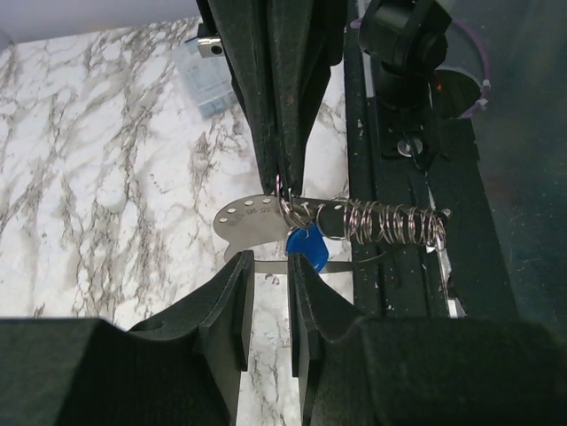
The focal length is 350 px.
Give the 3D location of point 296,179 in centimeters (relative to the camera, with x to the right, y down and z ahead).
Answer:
(0.4, -1.6, 15.1)

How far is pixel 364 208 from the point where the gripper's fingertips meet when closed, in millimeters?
59

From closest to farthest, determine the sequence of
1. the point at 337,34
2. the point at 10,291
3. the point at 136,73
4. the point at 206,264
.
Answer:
1. the point at 337,34
2. the point at 206,264
3. the point at 10,291
4. the point at 136,73

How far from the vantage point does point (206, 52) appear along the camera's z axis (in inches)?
7.41

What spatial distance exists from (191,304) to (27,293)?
47.0 cm

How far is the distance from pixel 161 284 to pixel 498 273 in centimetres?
36.9

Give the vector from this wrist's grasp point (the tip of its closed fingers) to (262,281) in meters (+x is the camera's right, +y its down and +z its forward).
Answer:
(-0.020, 0.053, 0.241)

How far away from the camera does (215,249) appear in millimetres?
419

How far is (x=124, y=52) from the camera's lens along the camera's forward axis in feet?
2.126

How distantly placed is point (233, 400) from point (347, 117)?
43.5 cm

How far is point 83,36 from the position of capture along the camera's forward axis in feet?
2.299

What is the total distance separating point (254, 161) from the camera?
47.2 cm

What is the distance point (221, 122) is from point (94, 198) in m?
0.211

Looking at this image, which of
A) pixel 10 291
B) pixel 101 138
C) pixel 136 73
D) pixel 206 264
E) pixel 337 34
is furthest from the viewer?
pixel 136 73

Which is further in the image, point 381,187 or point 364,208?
point 381,187

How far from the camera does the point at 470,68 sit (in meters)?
0.482

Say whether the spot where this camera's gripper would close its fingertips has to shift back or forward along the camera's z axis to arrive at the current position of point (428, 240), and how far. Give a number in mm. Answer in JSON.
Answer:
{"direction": "forward", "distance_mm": 40}

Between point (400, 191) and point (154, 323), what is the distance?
38.2cm

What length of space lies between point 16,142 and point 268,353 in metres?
0.561

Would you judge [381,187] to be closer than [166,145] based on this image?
Yes

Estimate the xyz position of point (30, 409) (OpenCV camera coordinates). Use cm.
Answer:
(-2.1, 1.6, 2.9)

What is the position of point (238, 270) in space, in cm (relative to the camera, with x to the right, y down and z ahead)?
(-1.6, 1.8, 11.9)

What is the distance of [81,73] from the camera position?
0.641 m

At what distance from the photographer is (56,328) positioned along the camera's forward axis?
33 mm

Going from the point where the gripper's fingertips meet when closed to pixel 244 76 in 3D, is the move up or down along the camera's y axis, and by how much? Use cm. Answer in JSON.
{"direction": "up", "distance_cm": 7.4}

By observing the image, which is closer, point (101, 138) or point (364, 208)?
point (364, 208)

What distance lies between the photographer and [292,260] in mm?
134
